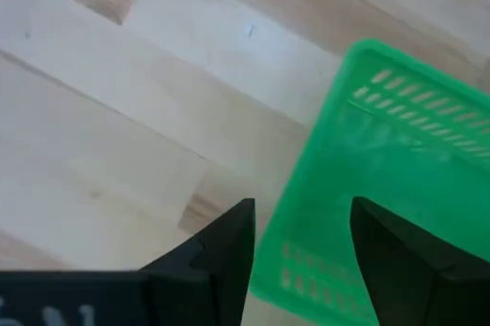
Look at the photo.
I need the approach-axis distance from the fingertips to the green basket at (432, 176). In inches, please. Use a full sentence. Only counting the approach direction, the green basket at (432, 176) is forward of the fingertip plane by 2.9 inches.
Measure the sideways offset of the green basket at (432, 176) from the jaws. In inches, please. Use a full sentence. For the fingers to line up with the green basket at (432, 176), the hand should shift 3.4 inches right.
